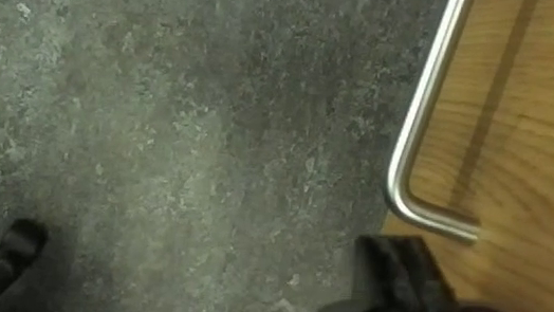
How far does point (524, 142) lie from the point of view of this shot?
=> Maybe 21.5 centimeters.
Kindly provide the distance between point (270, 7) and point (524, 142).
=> The distance is about 76.5 centimeters.
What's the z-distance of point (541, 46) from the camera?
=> I'd estimate 22.5 centimeters.
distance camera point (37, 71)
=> Its depth is about 92.5 centimeters.
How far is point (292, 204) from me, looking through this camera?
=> Looks like 99.0 centimeters.
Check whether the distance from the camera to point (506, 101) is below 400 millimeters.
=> yes
